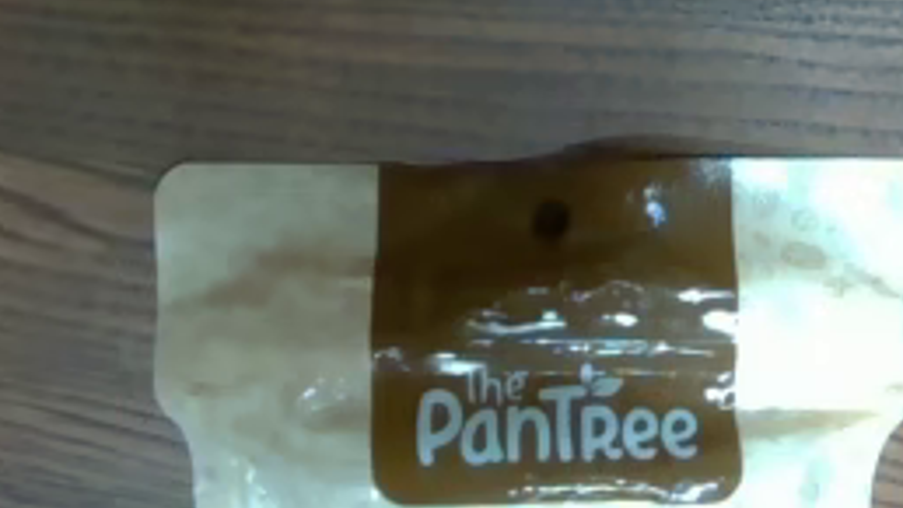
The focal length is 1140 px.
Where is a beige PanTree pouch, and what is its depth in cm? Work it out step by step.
Position in the image: (544, 376)
Edges: (194, 472), (873, 472)
Size in pixels = 873 - 194 = 679 px
Actual size ≈ 13.7 cm
Depth = focal length × actual size / size in pixels = 1140 × 13.7 / 679 = 23.0 cm
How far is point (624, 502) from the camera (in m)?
0.215
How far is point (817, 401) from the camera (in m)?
0.219
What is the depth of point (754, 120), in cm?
22.3
